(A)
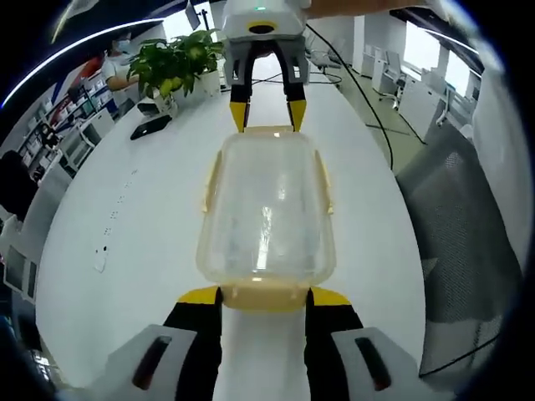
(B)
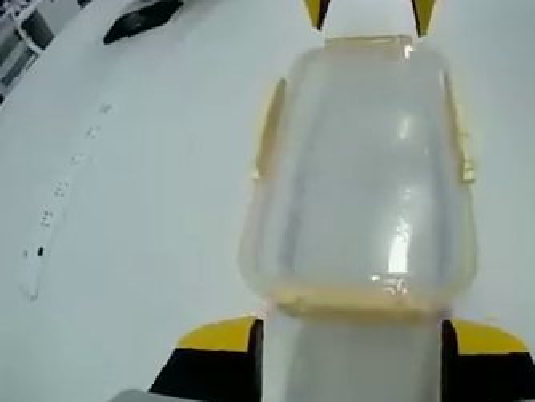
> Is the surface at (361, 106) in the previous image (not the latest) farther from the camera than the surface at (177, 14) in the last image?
Yes.
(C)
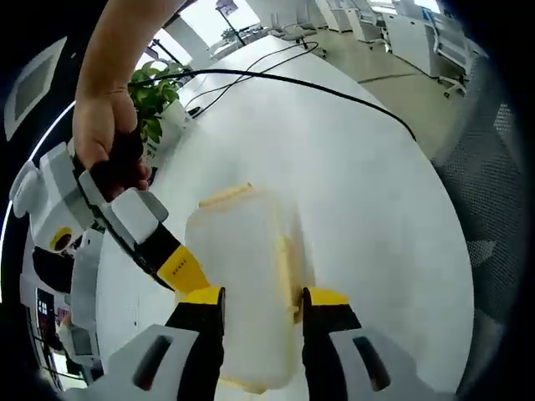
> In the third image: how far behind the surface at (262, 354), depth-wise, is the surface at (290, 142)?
Around 11.4 cm.
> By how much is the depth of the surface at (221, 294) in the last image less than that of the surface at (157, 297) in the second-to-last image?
14.7 cm.
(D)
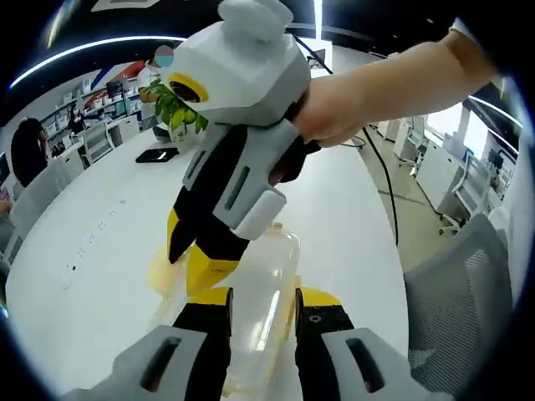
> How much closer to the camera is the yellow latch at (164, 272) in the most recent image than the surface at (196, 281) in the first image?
7.2 cm.
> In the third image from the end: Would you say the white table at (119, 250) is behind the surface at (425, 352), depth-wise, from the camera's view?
Yes.
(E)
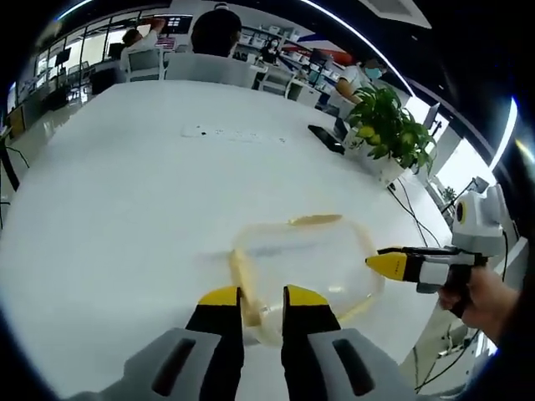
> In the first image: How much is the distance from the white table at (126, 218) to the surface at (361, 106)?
Around 299.8 cm.
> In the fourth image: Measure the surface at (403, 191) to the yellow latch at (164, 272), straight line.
Around 271.5 cm.
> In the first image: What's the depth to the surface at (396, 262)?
Around 19.8 cm.
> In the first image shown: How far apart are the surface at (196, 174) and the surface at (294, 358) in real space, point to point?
Around 34.1 cm.
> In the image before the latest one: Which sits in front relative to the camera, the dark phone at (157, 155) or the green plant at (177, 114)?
The green plant.
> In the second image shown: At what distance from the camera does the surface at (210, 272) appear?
Around 24.2 cm.
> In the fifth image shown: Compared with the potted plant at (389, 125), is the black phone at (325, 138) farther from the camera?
Yes.
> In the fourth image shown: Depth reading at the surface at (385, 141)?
Around 357.6 cm.
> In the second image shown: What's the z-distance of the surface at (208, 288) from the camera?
Around 23.6 cm.
